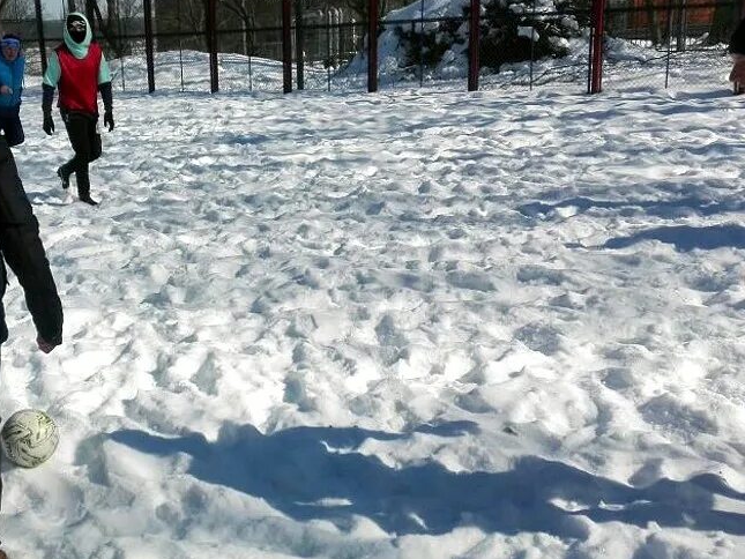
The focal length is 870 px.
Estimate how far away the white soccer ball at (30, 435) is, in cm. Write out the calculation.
Opposite edges: (30, 408), (30, 468)
Actual size ≈ 23.5 cm
Size in pixels = 468 - 408 = 60 px
Depth = focal length · actual size / size in pixels = 870 · 23.5 / 60 = 340.8 cm
